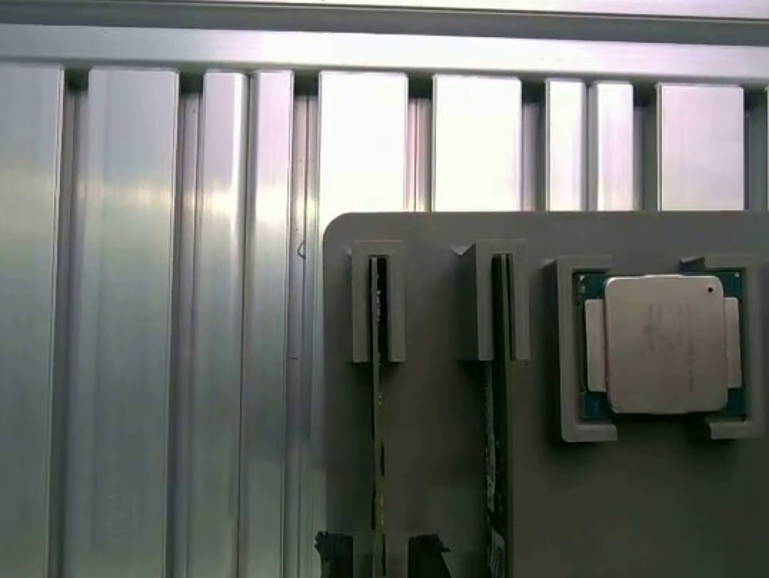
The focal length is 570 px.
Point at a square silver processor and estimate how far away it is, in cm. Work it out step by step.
Location: (663, 319)
Edges: (663, 275), (667, 413)
Span in pixels = √((667 − 663)² + (413 − 275)²) = 138 px
True span ≈ 4.3 cm
Distance = focal length × true span ÷ span in pixels = 570 × 4.3 ÷ 138 = 17.8 cm
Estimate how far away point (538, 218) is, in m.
0.189
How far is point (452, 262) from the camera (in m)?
0.187
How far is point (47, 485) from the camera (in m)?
0.187
